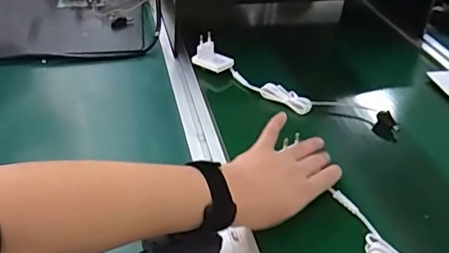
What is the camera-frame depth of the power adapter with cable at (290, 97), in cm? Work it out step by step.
Edge pixels: (196, 49), (394, 135)
Real size parallel to the image plane ~ 31.5 cm
Size in pixels = sqrt((394 - 196)**2 + (135 - 49)**2) = 216 px
Focal length ~ 500 px
Distance = focal length * real size / size in pixels = 500 * 31.5 / 216 = 72.9 cm
